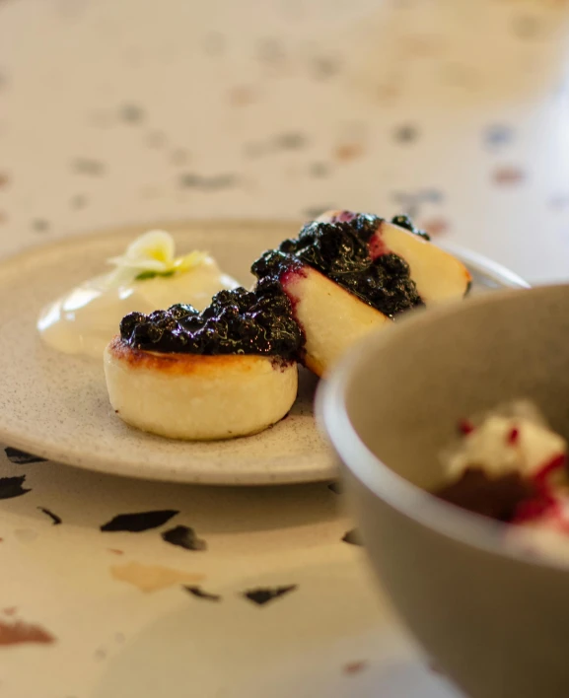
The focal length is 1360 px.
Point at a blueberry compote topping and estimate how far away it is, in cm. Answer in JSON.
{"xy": [221, 324], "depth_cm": 38.5}
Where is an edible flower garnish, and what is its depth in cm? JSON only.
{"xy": [154, 257], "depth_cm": 46.1}
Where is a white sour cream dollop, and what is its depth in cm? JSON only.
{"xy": [130, 294], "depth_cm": 45.1}
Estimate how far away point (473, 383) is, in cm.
31.1
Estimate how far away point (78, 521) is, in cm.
36.0
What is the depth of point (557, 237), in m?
0.604
